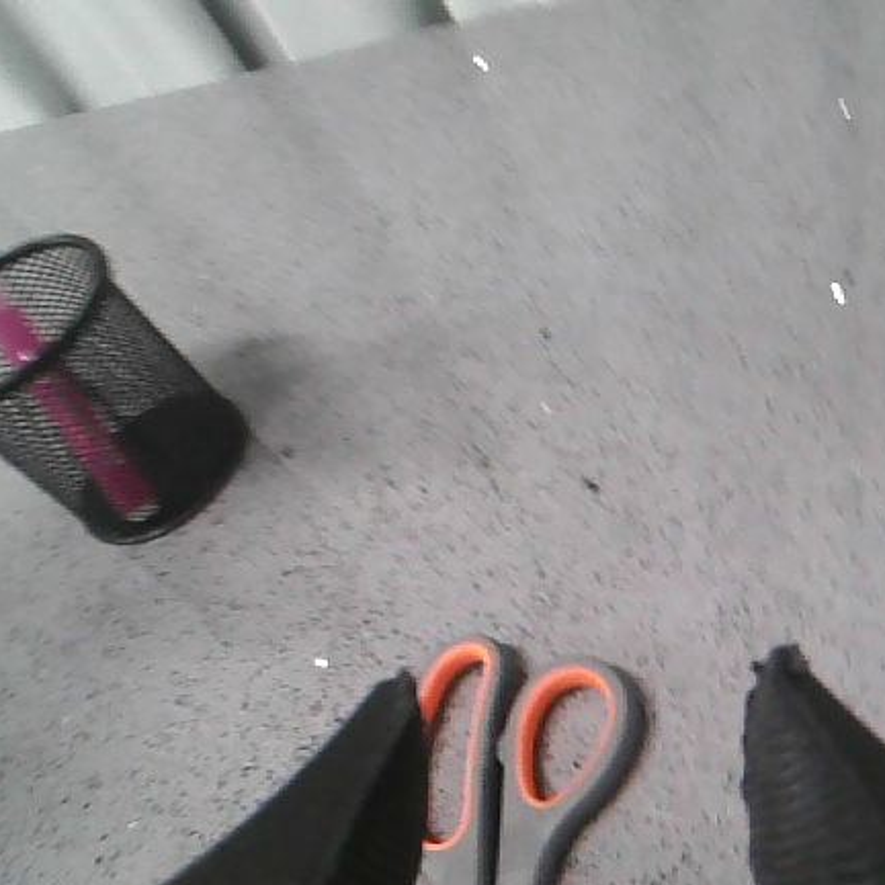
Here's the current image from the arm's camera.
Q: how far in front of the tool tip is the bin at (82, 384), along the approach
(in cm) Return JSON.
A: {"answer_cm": 26.8}
